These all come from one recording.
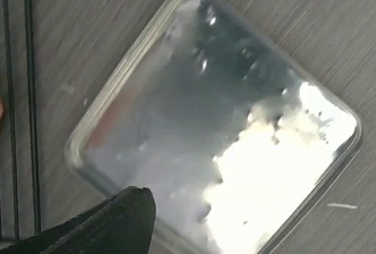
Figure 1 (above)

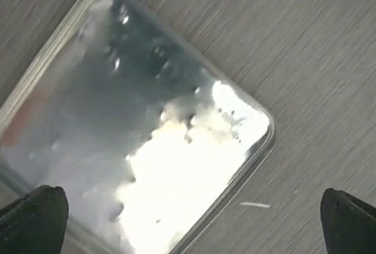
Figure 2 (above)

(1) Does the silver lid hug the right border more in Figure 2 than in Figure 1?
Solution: no
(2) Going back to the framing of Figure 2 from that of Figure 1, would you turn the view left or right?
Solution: right
